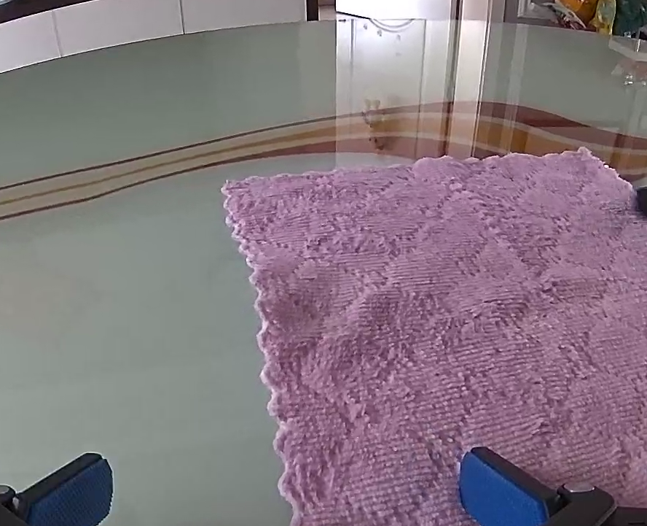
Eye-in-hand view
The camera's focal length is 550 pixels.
Operator: Which of the point at (x=267, y=403) or the point at (x=237, y=289) is the shorter distance from the camera?
Robot: the point at (x=267, y=403)
Operator: What's the length of the vector from the point at (x=200, y=341) to the point at (x=267, y=403) in centimeters?
Robot: approx. 3.8 centimetres
Operator: Not the pixel distance, the real one: how far is the point at (x=377, y=433) from the point at (x=583, y=514) in centimeters?
Robot: approx. 8.3 centimetres
Operator: How far is the point at (x=129, y=504) from me, looking through this camera in centimeters?
Robot: approx. 13.9 centimetres
Operator: What distance separates the point at (x=377, y=433) from the camera in centimeters?
Robot: approx. 15.7 centimetres
Operator: Quick one: the point at (x=583, y=514) or the point at (x=200, y=341), which is farther out from the camera?
Robot: the point at (x=200, y=341)
Operator: What depth does the camera see the point at (x=279, y=161) at in centimeters?
Robot: approx. 30.5 centimetres
Operator: Estimate the real-world distance between the point at (x=129, y=504) and the point at (x=237, y=289). [centimeters]
Robot: approx. 9.9 centimetres
